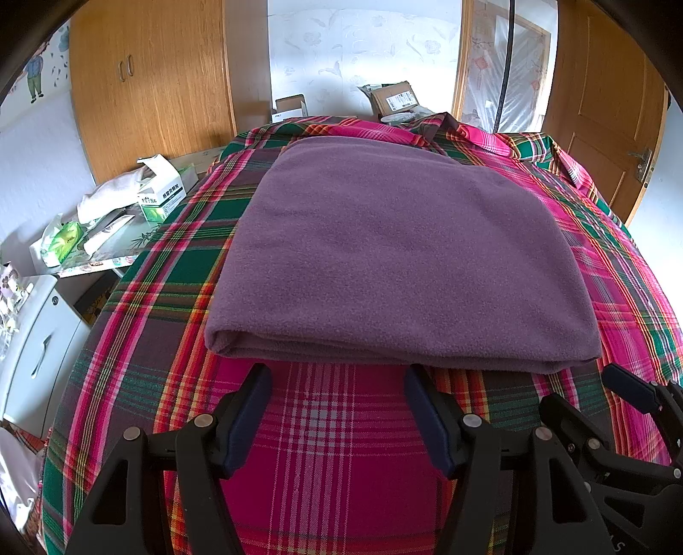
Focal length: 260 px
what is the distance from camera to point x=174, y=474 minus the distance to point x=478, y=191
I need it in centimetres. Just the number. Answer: -7.9
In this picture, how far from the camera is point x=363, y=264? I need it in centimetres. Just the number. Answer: 11.1
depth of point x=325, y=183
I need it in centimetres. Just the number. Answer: 14.9
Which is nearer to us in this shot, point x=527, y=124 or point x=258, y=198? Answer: point x=258, y=198
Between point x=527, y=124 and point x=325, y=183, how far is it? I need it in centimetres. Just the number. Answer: 203.7
